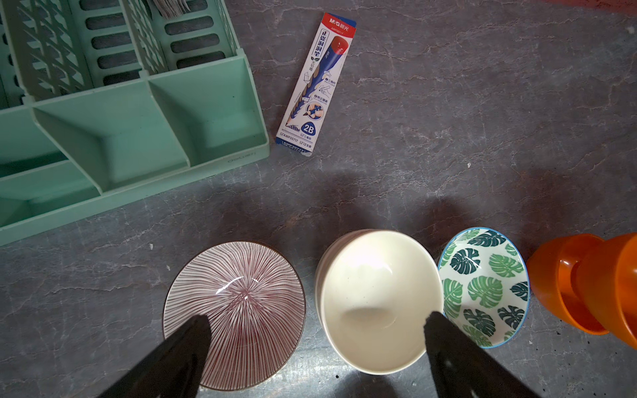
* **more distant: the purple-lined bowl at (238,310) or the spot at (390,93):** the spot at (390,93)
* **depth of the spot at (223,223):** 26.1 centimeters
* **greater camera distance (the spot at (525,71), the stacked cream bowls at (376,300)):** the spot at (525,71)
